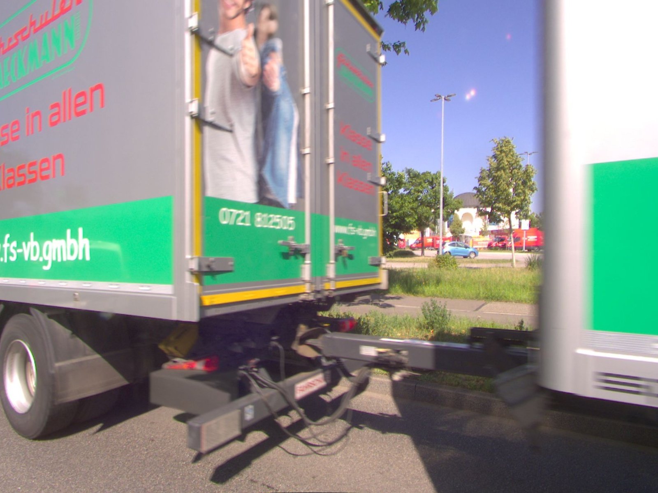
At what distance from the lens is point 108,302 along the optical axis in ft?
21.8

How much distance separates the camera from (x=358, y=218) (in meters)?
3.53

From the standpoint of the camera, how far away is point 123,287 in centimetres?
238

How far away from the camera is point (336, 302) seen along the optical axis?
125 inches

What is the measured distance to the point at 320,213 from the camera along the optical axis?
2967 mm

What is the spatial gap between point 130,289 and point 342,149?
1861 mm

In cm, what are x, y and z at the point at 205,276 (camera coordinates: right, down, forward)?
(-63, 15, 204)

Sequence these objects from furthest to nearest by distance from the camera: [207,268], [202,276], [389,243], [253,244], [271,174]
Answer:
[389,243], [271,174], [253,244], [207,268], [202,276]

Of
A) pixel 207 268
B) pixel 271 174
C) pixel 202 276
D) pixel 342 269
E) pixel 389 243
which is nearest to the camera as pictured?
pixel 202 276

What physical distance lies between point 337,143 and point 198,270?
1.68 meters

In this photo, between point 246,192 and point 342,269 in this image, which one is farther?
point 342,269

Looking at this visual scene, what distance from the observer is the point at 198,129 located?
2.07m

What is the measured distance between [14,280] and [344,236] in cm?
278

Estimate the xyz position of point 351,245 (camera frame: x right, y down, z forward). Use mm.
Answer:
(188, -10, 3362)

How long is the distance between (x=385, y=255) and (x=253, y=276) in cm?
196

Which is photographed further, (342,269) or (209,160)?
(342,269)

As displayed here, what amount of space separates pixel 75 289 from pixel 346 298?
1974 mm

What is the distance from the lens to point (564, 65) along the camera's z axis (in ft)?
3.82

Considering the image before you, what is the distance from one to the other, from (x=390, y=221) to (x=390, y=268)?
1.49 feet

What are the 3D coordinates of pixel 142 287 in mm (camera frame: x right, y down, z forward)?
(-1050, 221, 2228)

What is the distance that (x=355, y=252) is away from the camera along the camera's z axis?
3442 mm

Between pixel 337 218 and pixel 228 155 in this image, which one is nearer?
pixel 228 155

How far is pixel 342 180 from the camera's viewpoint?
3.23 metres
